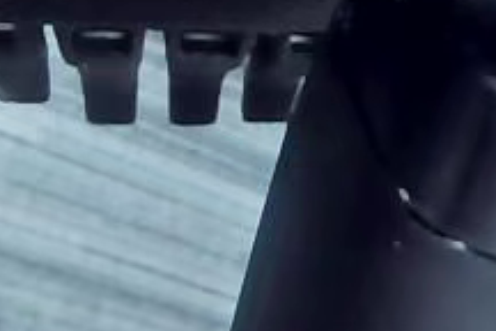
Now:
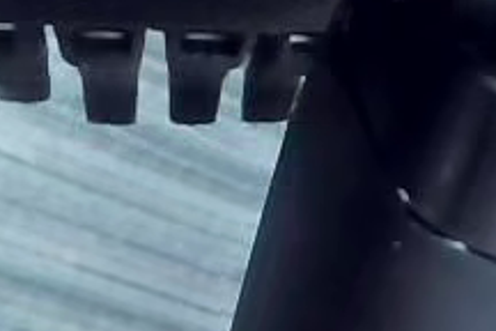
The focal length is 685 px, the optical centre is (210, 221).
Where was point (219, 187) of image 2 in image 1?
[223, 168]
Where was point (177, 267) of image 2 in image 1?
[183, 249]
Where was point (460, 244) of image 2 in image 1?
on the gripper
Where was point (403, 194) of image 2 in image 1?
on the gripper
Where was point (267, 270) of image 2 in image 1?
on the gripper
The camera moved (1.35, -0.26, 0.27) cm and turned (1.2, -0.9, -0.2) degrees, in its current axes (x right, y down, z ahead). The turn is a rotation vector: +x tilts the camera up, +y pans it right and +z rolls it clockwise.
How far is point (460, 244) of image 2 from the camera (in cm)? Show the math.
Match in image 1: it moves with the camera, so can't triangulate
Depth: about 4.1 cm
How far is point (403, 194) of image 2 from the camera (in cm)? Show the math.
Match in image 1: it moves with the camera, so can't triangulate
Depth: about 4.2 cm
